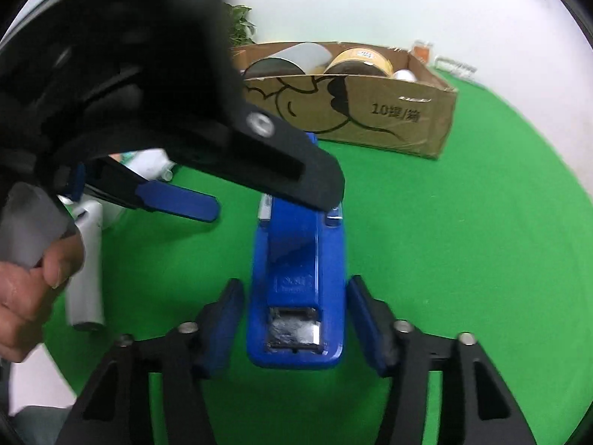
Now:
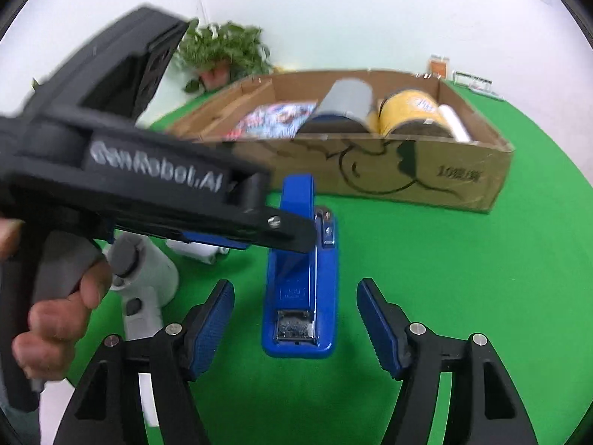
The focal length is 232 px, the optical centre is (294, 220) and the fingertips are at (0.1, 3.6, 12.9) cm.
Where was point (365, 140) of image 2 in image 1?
[297, 77]
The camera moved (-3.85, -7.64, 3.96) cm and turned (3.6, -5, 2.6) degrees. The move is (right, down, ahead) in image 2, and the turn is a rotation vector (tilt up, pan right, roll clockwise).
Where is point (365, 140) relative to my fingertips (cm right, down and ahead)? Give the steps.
Match in image 1: (297, 77)
Lens distortion: too large to triangulate
Depth by eye ≈ 16.5 cm
Right of the camera ≈ 5.5 cm
Down from the camera ≈ -6.2 cm
Offset = (right, down, depth) − fingertips = (5.5, -6.2, 16.5) − (0.1, 3.6, 12.9) = (5.4, -9.8, 3.6) cm
Between the fingers? no
